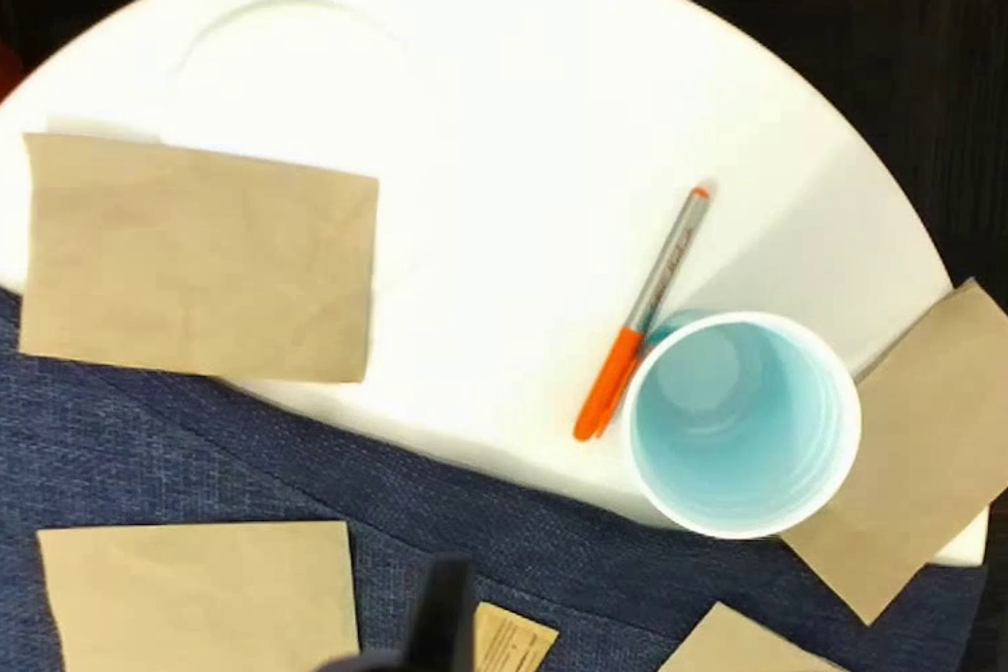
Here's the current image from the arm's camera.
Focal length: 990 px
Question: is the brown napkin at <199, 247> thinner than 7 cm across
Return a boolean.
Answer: False

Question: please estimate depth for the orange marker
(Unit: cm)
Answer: 51.9

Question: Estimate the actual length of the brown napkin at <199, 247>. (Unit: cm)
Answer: 16.3

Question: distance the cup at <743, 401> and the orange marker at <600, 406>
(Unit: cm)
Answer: 7.6

